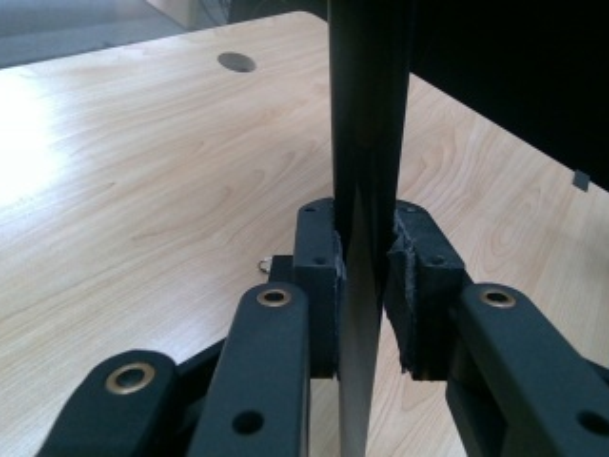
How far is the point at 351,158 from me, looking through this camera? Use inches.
3.4 in

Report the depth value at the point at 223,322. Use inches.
11.2 in

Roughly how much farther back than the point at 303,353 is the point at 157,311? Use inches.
8.5 in

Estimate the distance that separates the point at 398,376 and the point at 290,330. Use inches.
9.8 in

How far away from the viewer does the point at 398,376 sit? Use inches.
11.4 in

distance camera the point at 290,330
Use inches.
2.7 in

